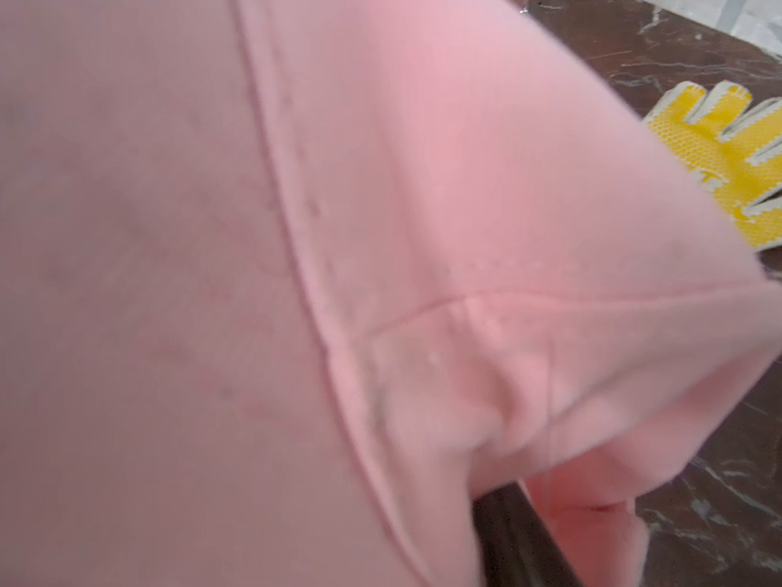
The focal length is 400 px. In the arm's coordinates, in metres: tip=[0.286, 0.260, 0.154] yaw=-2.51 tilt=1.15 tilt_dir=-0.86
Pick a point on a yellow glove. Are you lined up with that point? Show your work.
Yellow glove: at (752, 152)
Spot straight below the gripper: (457, 549)
Error right in the picture ≈ 0.245 m
Error up in the picture ≈ 0.236 m
Picture right, in the arm's axes = (cos(yaw), sin(yaw)) = (cos(-2.51), sin(-2.51)) = (-0.807, -0.590)
Picture up, in the arm's axes = (-sin(yaw), cos(yaw)) = (0.590, -0.807)
Move = error right · picture right + error up · picture up = 0.245 · (-0.807, -0.590) + 0.236 · (0.590, -0.807) = (-0.058, -0.335) m
New position = tip + move = (0.286, 0.260) + (-0.058, -0.335) = (0.228, -0.075) m
Distance to move = √((-0.058)² + (-0.335)²) = 0.340 m
Lined up (within 0.02 m)? 0.340 ≥ 0.02, so no
